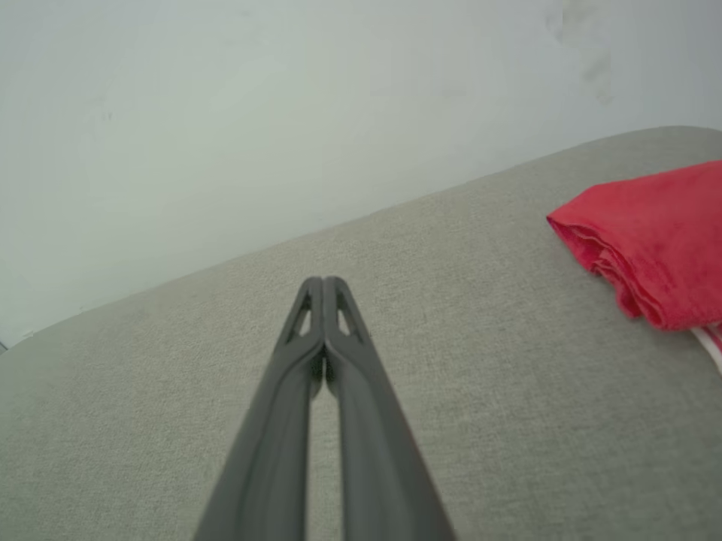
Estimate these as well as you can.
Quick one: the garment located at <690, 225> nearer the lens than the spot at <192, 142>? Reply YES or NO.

YES.

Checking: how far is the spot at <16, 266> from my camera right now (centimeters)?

About 77.0 centimeters from the camera.

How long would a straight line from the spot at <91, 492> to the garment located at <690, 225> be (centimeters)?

42.8 centimeters

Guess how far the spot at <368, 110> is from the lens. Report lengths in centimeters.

It's about 59.5 centimeters away.

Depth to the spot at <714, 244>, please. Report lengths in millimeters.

Roughly 206 millimeters from the viewpoint.

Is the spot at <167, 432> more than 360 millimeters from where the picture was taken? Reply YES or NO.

NO.

